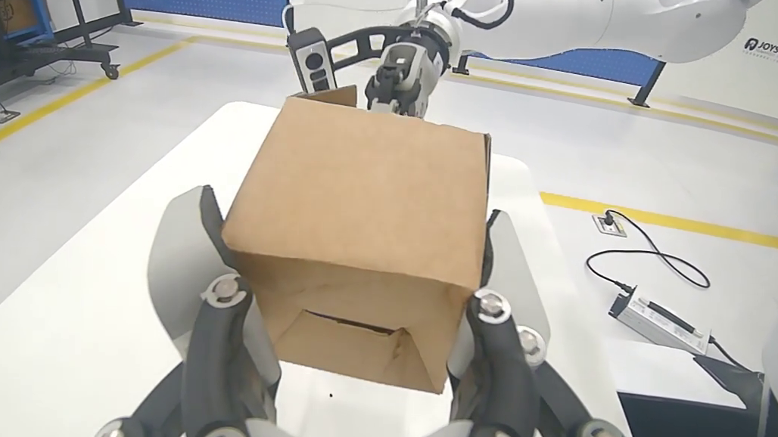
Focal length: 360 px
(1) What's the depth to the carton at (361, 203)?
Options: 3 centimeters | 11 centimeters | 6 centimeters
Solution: 11 centimeters
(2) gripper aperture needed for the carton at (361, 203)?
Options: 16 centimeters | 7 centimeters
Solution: 7 centimeters
